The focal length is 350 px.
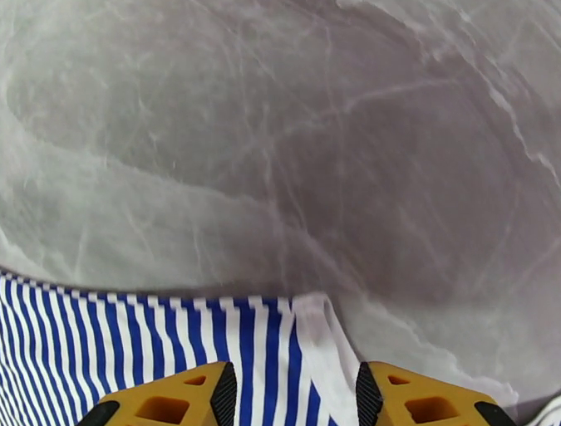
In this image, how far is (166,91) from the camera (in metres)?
0.112

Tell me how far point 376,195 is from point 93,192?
102 mm

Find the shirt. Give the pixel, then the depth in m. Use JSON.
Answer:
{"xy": [77, 346], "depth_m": 0.128}

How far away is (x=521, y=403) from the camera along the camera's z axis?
0.383 ft

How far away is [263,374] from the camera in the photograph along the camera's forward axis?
121 mm

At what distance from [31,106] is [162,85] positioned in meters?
0.068

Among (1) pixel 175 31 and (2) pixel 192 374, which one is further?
(1) pixel 175 31

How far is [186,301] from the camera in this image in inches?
4.72

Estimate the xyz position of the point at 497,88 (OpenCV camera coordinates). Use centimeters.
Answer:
(7.9, -4.5, 10.3)

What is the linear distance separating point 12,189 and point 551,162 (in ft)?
0.754

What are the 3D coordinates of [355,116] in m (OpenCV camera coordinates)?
(0.024, -0.031, 0.108)

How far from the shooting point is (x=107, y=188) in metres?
0.117

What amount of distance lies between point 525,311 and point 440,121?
0.282 feet

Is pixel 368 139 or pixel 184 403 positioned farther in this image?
pixel 368 139

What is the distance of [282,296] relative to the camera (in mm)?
117

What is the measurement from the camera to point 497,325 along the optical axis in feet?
0.371

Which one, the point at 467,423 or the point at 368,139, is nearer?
the point at 467,423

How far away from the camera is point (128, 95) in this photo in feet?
0.370
